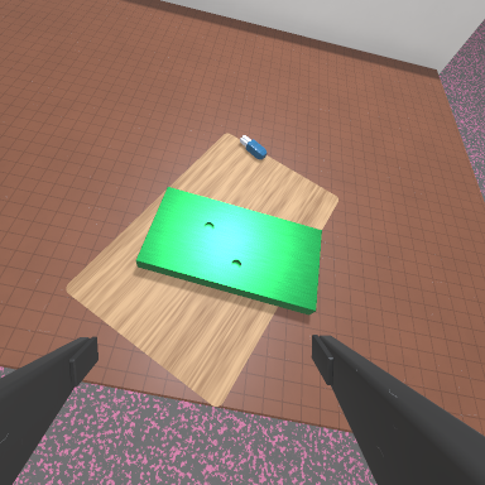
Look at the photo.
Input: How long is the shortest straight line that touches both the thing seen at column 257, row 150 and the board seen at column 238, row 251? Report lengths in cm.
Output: 10.8cm.
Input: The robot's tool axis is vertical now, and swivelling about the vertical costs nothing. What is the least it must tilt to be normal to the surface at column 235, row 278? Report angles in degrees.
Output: 0 deg.
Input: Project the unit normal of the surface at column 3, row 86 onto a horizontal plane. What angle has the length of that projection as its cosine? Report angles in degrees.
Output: 90 deg.
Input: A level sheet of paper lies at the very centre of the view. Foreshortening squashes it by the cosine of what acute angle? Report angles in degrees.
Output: 31 deg.
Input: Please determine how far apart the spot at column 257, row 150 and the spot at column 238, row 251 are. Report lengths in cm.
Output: 17.7cm.
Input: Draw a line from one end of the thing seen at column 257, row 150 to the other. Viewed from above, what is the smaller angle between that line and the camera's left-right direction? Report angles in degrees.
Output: 44 deg.
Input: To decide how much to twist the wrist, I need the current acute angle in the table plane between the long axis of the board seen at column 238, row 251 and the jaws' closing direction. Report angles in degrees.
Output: 14 deg.
